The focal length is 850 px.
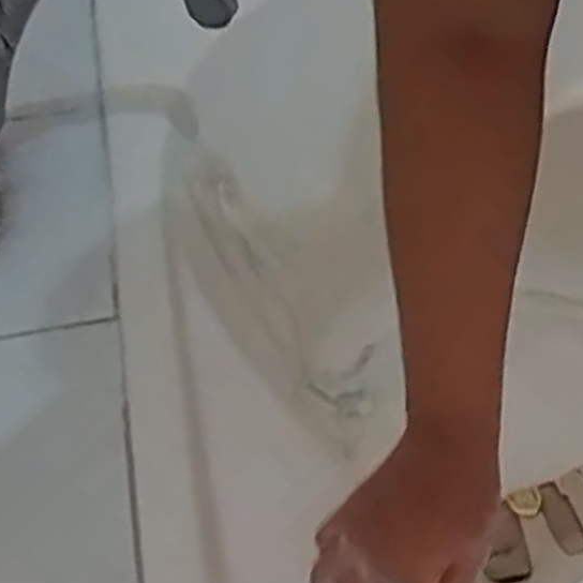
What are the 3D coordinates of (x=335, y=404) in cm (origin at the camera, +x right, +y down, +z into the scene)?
(5.5, 13.9, 104.4)

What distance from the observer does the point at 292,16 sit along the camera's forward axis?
3.016 ft

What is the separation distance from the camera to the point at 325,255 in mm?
1004

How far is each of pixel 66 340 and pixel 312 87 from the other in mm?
452

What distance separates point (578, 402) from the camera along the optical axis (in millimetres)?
1111

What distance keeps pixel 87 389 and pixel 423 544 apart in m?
0.259

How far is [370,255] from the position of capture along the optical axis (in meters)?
1.091

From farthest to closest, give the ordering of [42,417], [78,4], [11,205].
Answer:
[78,4]
[11,205]
[42,417]

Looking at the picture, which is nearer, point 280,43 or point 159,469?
point 159,469

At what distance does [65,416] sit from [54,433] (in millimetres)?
15

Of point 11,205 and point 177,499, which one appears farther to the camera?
point 11,205

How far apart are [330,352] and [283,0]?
1.322 ft

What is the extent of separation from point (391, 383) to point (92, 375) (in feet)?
1.783

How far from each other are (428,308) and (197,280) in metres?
0.352

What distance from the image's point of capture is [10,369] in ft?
1.971

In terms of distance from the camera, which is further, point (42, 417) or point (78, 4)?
point (78, 4)

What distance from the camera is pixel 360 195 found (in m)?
1.059

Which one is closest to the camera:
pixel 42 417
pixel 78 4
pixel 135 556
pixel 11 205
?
pixel 135 556

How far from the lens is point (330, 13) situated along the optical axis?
3.151 feet

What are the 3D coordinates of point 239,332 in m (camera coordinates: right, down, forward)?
(-0.050, 0.041, 0.831)

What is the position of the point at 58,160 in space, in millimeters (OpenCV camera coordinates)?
(-202, -114, 753)

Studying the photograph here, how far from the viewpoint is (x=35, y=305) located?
0.641 metres

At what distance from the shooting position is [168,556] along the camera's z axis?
0.508 meters
